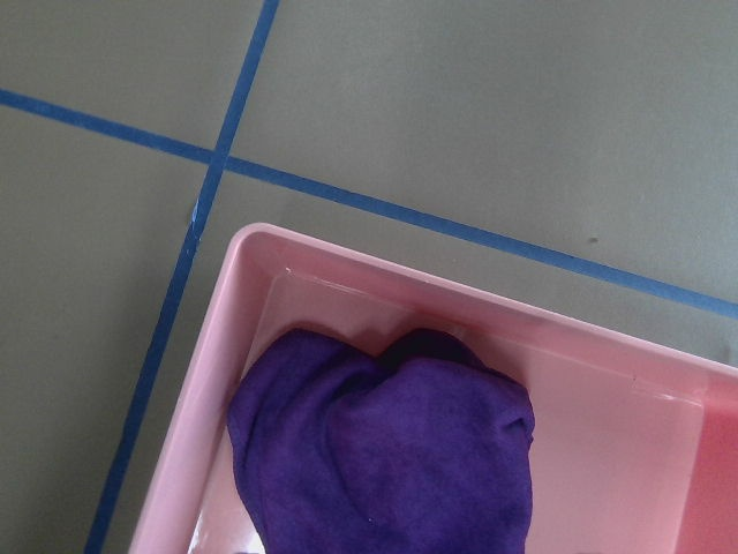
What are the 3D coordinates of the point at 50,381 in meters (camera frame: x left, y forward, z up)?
(0.203, 0.338, -0.067)

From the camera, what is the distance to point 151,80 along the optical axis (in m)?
0.361

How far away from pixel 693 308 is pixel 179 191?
0.361 m

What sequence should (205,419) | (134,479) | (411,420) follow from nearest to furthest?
(205,419) → (411,420) → (134,479)

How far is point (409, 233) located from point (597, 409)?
17.2 centimetres

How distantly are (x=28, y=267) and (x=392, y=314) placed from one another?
23.8 cm

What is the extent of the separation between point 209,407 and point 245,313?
0.054 m

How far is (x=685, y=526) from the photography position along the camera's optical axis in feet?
1.148

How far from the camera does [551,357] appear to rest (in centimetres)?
35.8

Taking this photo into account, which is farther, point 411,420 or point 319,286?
point 319,286

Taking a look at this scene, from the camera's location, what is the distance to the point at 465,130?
37.2cm

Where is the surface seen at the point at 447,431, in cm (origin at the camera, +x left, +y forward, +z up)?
(-4.5, 31.2, -9.1)

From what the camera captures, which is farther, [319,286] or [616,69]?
[616,69]

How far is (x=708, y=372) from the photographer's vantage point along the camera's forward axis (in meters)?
0.278

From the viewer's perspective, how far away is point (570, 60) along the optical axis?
1.256ft

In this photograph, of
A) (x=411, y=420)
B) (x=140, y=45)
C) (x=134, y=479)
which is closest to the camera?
(x=411, y=420)

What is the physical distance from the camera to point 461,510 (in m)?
0.320

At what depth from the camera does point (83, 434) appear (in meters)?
0.336

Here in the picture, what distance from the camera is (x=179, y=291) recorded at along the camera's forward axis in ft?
1.143

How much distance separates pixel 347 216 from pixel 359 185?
0.075ft

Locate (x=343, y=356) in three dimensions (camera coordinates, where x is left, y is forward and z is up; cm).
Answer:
(1.7, 33.6, -5.1)

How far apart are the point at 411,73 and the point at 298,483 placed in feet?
0.925

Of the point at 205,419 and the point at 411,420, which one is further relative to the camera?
the point at 411,420
